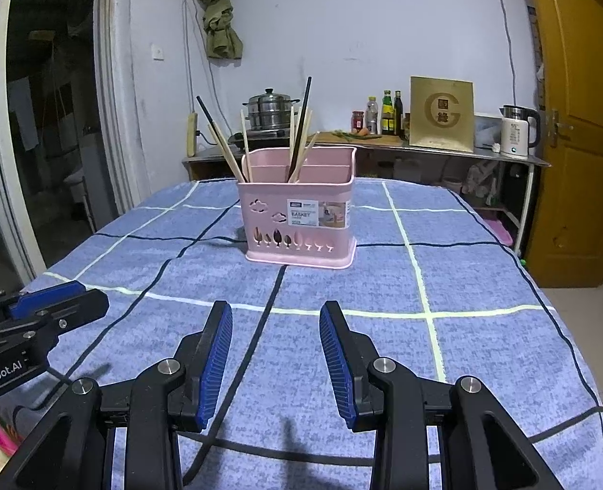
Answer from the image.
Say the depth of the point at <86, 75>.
The point at <86, 75> sits about 189.0 centimetres away.
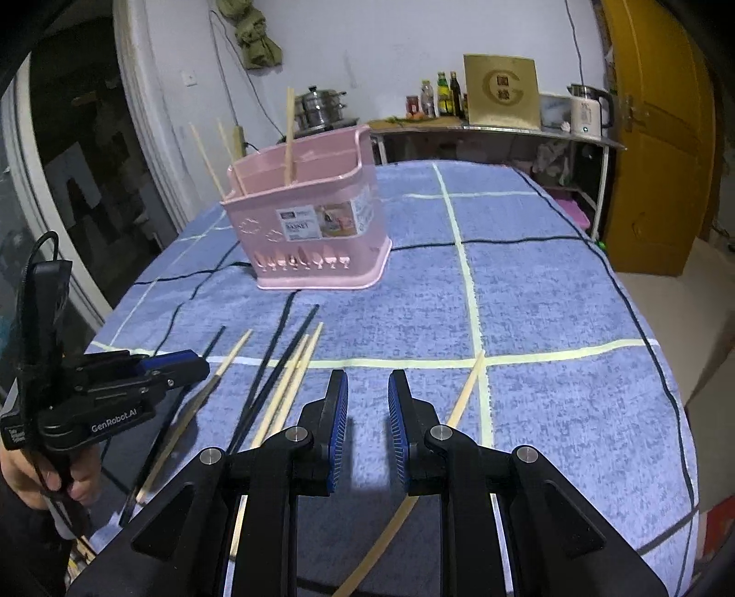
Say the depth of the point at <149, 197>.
The point at <149, 197> sits about 137.5 centimetres away.
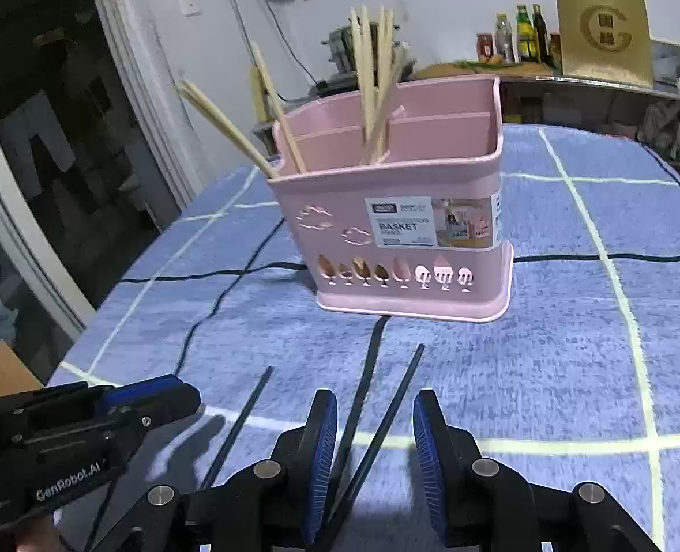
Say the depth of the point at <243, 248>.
The point at <243, 248> sits about 39.3 centimetres away.
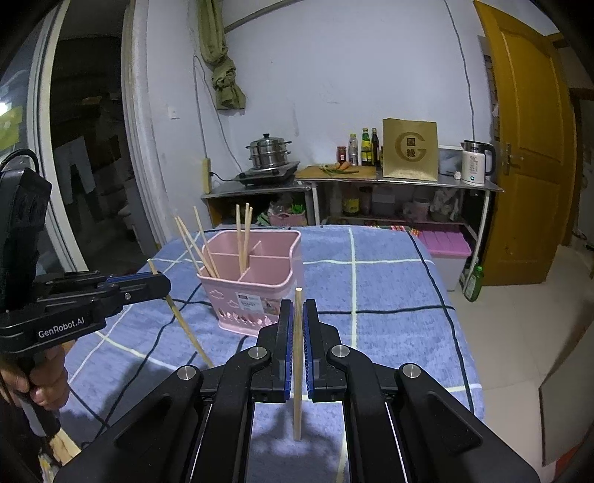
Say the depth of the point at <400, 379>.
The point at <400, 379> sits about 6.1 centimetres away.
